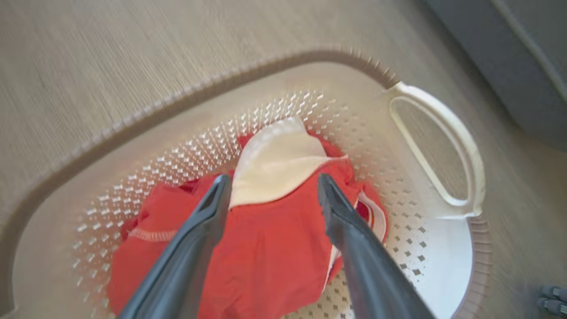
Is the spot at (x=161, y=11) in front of the white cloth at (x=274, y=162), as seen from the camera? Write 1 for yes and 0 for no.
=> 0
Which one is deeper in the image, the spot at (x=461, y=93) or the spot at (x=45, y=139)?
=> spot at (x=461, y=93)
What distance is the spot at (x=428, y=51) from the camera at? In centimeters, please. Number only.
=> 39.9
